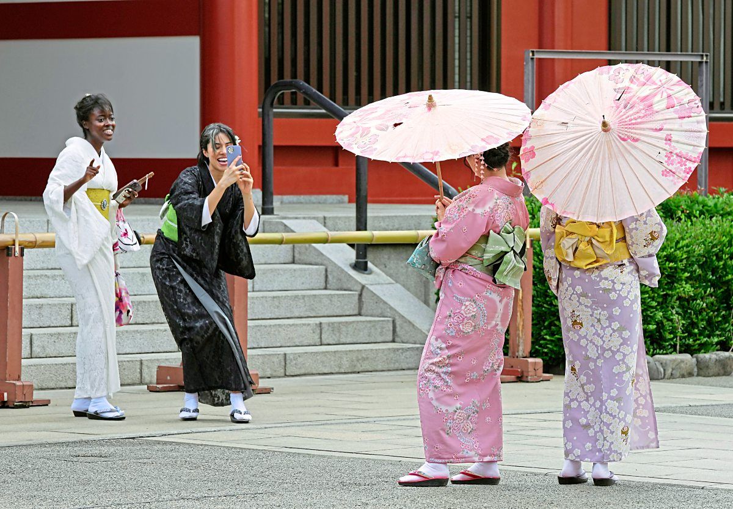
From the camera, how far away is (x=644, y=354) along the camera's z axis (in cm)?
1187

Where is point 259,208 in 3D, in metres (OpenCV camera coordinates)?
(-0.96, -0.41, 24.72)

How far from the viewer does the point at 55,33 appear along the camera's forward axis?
2672 cm

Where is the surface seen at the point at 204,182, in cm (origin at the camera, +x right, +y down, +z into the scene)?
(-91, -40, 1553)

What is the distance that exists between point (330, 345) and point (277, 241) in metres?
1.70

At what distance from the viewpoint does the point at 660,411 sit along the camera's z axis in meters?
16.3

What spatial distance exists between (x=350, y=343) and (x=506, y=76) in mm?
9154

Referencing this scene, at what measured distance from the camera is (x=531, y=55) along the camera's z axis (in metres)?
21.7

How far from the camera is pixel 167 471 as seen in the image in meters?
11.9

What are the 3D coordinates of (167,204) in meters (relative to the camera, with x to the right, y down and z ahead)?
(-1.12, -0.28, 15.64)

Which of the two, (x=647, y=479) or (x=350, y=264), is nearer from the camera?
(x=647, y=479)

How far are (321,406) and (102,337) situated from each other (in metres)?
1.59

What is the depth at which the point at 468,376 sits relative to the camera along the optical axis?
1148 cm

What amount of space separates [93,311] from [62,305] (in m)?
3.14

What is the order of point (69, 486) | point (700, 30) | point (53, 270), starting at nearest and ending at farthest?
point (69, 486) → point (53, 270) → point (700, 30)

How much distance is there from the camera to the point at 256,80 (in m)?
25.4

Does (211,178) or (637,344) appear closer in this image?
(637,344)

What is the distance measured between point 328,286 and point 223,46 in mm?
4022

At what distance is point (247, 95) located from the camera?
25.1 m

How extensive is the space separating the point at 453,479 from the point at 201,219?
159 inches

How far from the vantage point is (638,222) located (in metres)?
11.6

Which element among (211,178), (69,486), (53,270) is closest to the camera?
(69,486)

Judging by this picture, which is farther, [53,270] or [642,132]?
[53,270]
